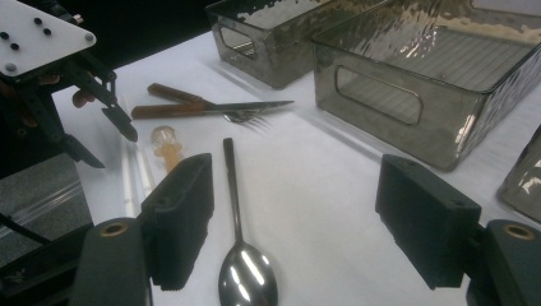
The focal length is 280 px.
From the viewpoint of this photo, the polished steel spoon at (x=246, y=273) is 178 millimeters away.
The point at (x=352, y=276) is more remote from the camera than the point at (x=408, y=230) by 96 millimeters.
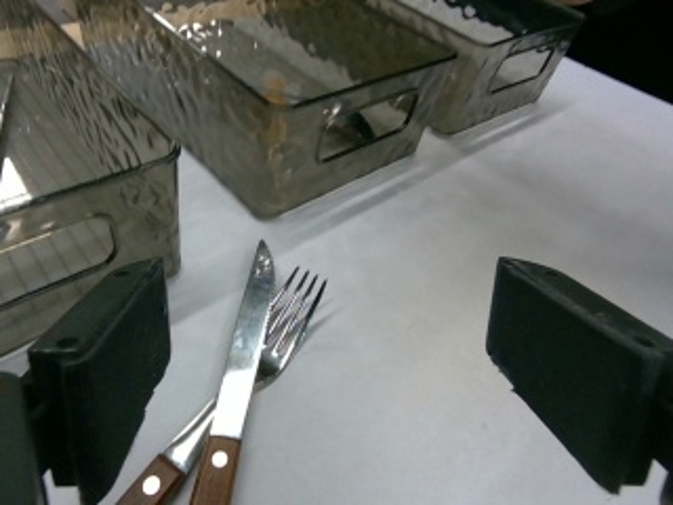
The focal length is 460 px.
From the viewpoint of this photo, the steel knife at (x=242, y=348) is 205 millimeters away.
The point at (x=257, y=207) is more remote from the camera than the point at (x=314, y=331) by 39 millimeters.
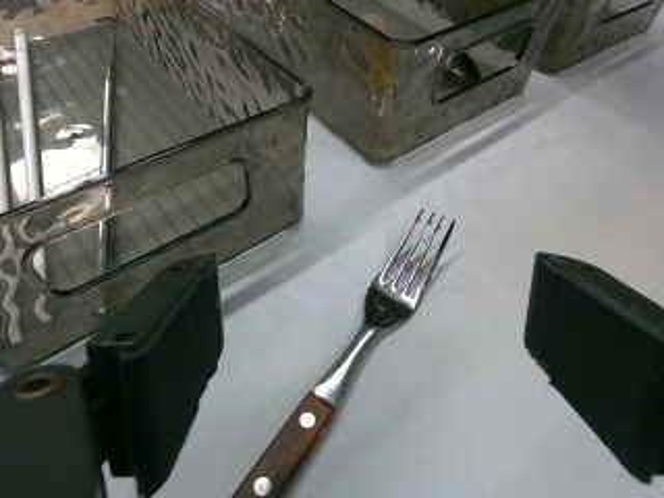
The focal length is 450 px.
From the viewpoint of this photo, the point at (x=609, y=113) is 317 millimeters away.
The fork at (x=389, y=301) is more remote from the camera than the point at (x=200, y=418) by 34 millimeters.
